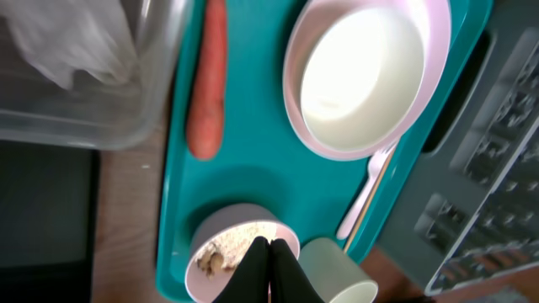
Find the left/right offset of the white plastic fork @ x=376, y=167 relative to the tips of the gripper. Right 134 millimeters
What distance along the pointing axis separates the jaws from the white plastic fork @ x=376, y=167? About 229 millimeters
